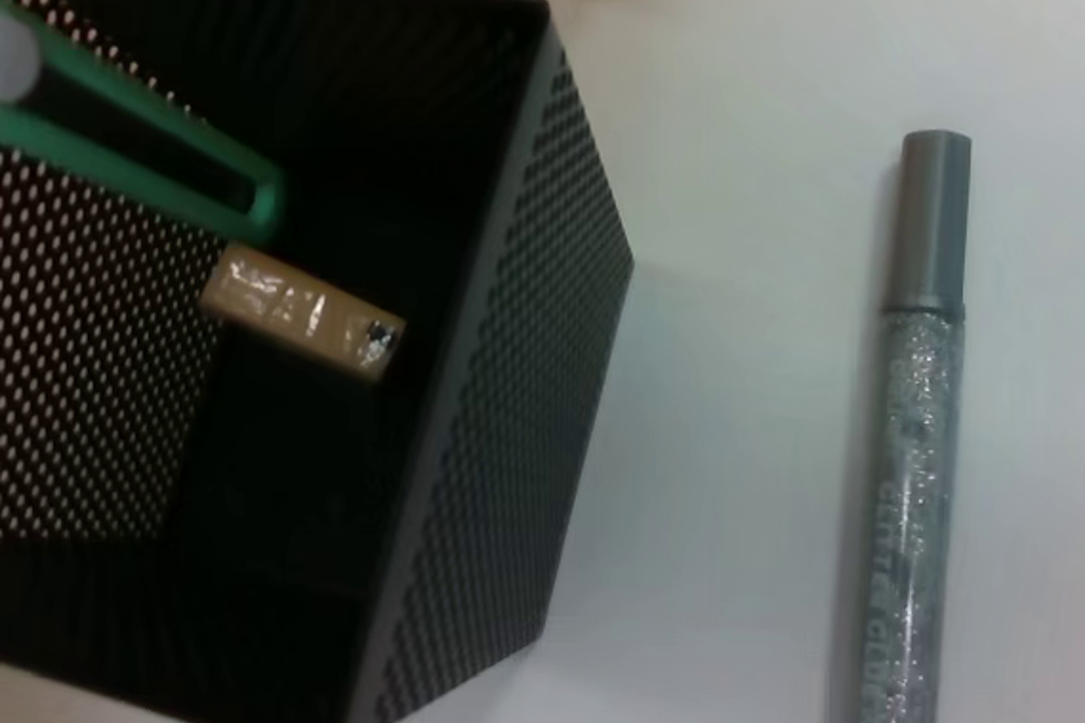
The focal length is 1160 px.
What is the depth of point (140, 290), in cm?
19.7
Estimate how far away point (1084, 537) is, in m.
0.194
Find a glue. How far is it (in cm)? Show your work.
Position in the image: (921, 453)
Endpoints: (879, 432), (955, 437)
Size in the image = sqrt((955 - 879)**2 + (437 - 432)**2) = 76 px
True size ~ 1.2 cm
Depth = focal length * true size / size in the image = 1160 * 1.2 / 76 = 18.3 cm
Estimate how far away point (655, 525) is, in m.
0.204
